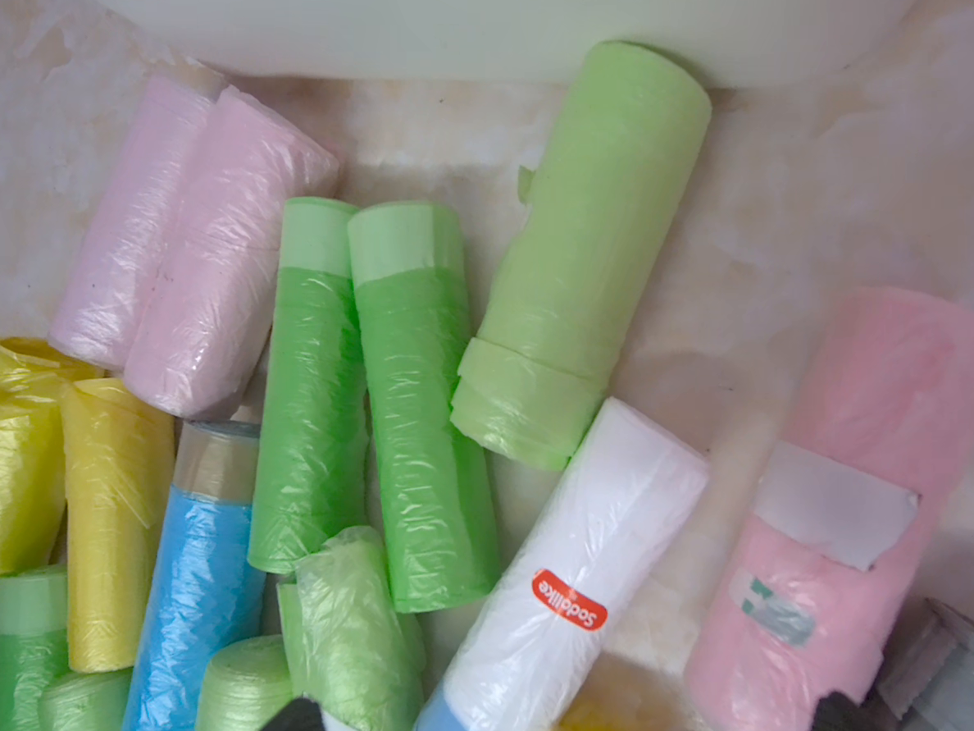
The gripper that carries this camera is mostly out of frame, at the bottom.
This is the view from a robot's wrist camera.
the shallow cream-white plastic storage box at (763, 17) side-to-side offset from the gripper axis - right 2.3 inches
gripper nearer the pink roll at (884, 431) vs the yellow roll at (113, 427) - the pink roll
forward reach from the jaw tips to the shallow cream-white plastic storage box - 5.1 inches
